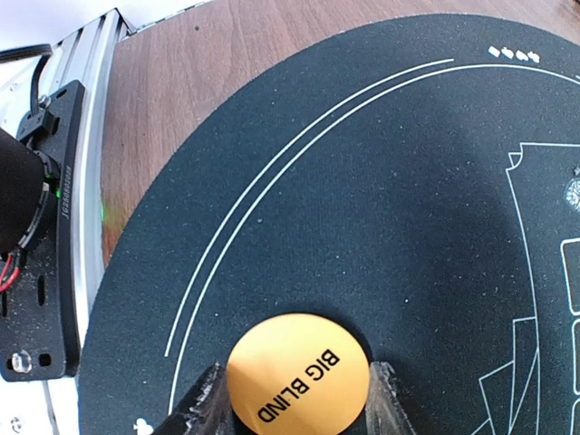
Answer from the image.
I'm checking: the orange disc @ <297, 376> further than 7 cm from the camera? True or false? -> True.
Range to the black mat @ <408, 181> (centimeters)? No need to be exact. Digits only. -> 12
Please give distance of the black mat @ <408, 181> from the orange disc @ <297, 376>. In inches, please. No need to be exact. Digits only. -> 3
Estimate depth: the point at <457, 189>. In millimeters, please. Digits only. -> 115
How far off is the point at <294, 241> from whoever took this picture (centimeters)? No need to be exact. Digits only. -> 12
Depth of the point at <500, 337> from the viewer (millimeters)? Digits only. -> 92
